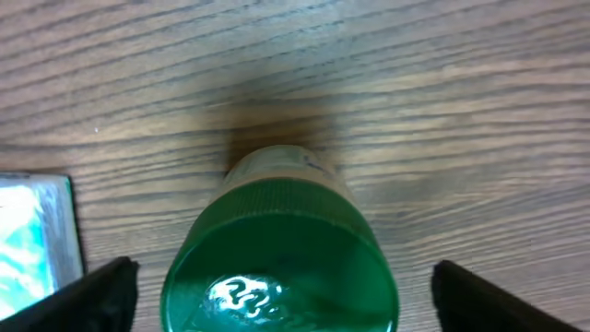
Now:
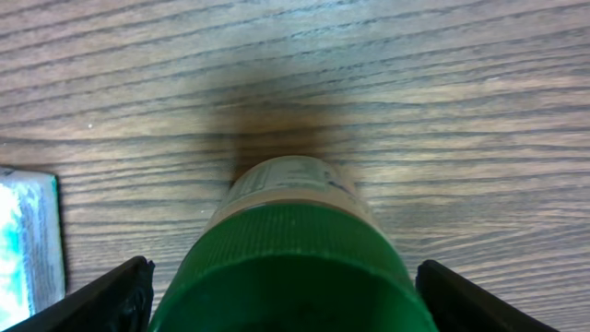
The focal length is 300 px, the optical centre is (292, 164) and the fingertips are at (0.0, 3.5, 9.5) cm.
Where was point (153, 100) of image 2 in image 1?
[151, 104]
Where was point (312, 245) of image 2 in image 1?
[287, 207]
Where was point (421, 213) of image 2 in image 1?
[396, 189]
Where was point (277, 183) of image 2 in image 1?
[262, 166]
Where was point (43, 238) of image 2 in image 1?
[62, 232]
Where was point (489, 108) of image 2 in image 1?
[449, 92]
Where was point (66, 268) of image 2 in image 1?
[83, 259]
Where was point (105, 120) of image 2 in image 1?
[110, 124]
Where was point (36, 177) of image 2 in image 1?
[51, 179]
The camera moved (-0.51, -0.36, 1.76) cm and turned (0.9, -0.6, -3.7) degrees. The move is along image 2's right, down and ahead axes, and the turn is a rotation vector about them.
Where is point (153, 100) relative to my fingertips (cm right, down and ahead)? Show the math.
Same point in image 1: (151, 104)
Lens distortion: small
With the camera's turn undone = (151, 104) rotated by (-0.9, 0.6, 3.7) degrees = (159, 100)
Parallax in x = 159 - 153 = 6 px, too small to triangulate
Estimated depth ≈ 13.1 cm
Right of the camera = (x - centre x) × depth / focal length = (153 - 292) × 13.1 / 300 = -6.1 cm
Down from the camera = (y - centre y) × depth / focal length = (100 - 164) × 13.1 / 300 = -2.8 cm
From the fingertips = (right, down, depth) - fingertips = (-6.1, -2.8, 13.1) - (0.0, 3.5, 9.5) = (-6.1, -6.3, 3.6) cm
Between the fingers? no
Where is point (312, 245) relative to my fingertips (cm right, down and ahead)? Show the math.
Same point in image 1: (287, 207)
Lens distortion: small
With the camera's turn undone = (287, 207) rotated by (-0.9, 0.6, 3.7) degrees = (287, 211)
Parallax in y = 211 - 245 = -34 px
Pixels from centre = 211 - 164 = 47 px
Depth = (focal length × move down - pixels from centre × move ahead) / parallax = (300 × (-0.36) - 47 × 1.76) / (-34) = (-108 - 82.72) / (-34) = -190.72 / (-34) = 5.6 cm
Right of the camera = (x - centre x) × depth / focal length = (312 - 292) × 5.6 / 300 = 0.4 cm
Down from the camera = (y - centre y) × depth / focal length = (245 - 164) × 5.6 / 300 = 1.5 cm
From the fingertips = (right, down, depth) - fingertips = (0.4, 1.5, 5.6) - (0.0, 3.5, 9.5) = (0.4, -2.0, -3.9) cm
Between the fingers? no
